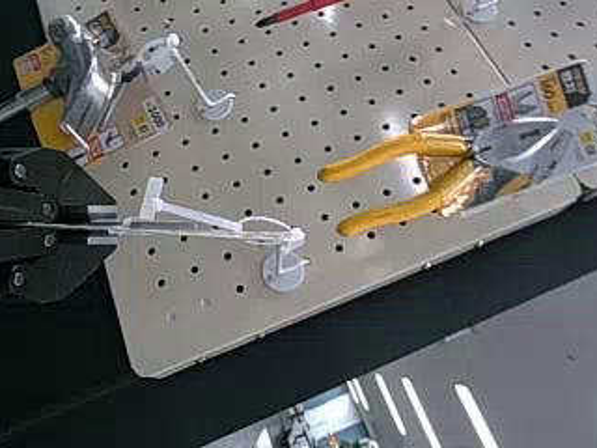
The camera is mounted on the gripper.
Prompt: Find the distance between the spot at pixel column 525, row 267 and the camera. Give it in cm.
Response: 35.9 cm

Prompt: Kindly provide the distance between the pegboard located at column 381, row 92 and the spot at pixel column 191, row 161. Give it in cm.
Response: 18.8 cm

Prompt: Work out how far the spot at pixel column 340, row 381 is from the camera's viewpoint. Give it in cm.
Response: 33.2 cm

